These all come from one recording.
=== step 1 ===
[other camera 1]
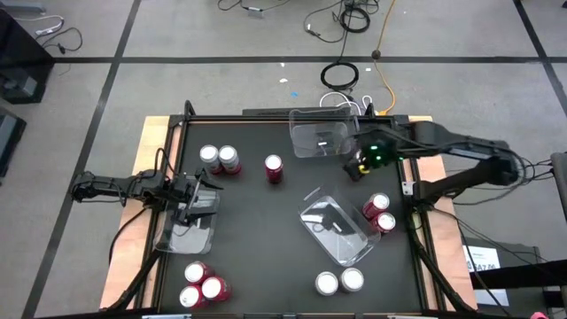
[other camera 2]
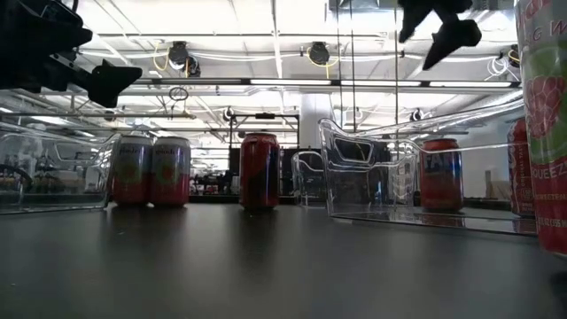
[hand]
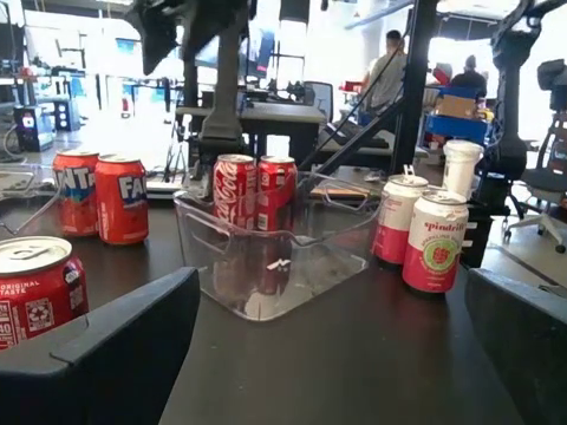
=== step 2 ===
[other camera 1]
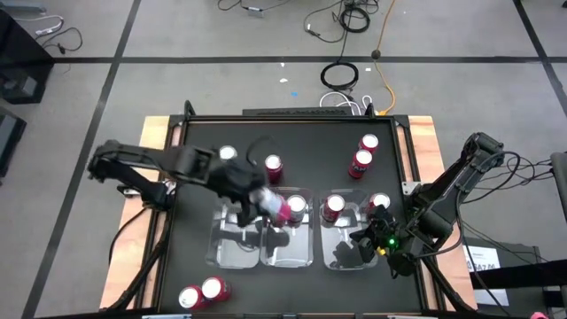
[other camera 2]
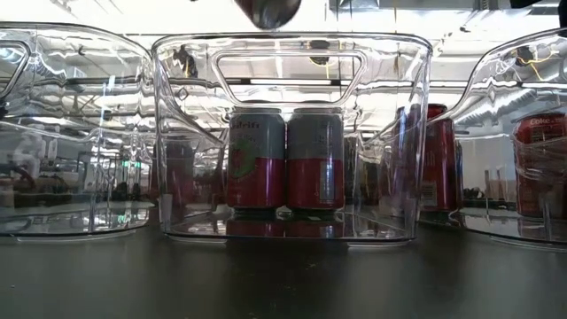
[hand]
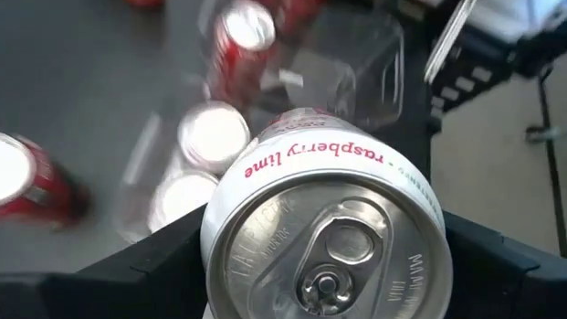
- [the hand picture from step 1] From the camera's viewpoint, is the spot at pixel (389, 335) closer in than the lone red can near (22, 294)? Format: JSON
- {"result": false}
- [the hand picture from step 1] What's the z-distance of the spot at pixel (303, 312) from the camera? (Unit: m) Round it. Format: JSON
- {"result_m": 0.42}
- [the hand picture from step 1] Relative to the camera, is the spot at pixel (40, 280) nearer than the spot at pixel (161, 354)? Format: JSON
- {"result": false}
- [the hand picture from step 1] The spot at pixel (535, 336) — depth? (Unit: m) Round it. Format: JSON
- {"result_m": 0.07}
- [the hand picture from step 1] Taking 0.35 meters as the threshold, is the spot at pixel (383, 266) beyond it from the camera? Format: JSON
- {"result": true}
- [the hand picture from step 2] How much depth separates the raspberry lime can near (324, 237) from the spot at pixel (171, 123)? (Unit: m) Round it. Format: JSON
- {"result_m": 0.32}
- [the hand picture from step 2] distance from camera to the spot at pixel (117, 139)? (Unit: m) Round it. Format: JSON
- {"result_m": 0.36}
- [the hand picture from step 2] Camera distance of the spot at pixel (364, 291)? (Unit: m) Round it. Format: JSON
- {"result_m": 0.07}
